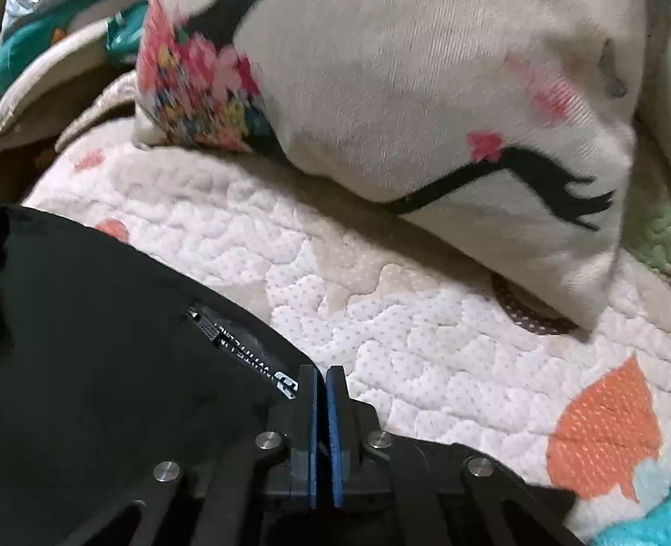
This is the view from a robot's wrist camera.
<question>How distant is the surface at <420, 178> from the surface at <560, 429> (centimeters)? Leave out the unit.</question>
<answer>14.3</answer>
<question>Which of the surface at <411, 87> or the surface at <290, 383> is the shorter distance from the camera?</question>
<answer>surface at <411, 87></answer>
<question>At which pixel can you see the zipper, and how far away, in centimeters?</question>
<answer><202, 324>, 15.2 centimeters</answer>
